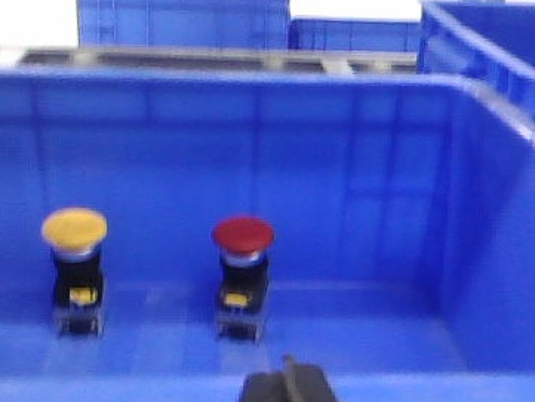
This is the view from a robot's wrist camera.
To close the gap between the yellow cap at x=73, y=227 and the red cap at x=243, y=235 by moving only the yellow cap at x=73, y=227, which way should the arm slide it in the image, left or right? -> right
Is pulling the red cap at x=243, y=235 to the right in the photo a way to move it away from the yellow cap at x=73, y=227? -> yes
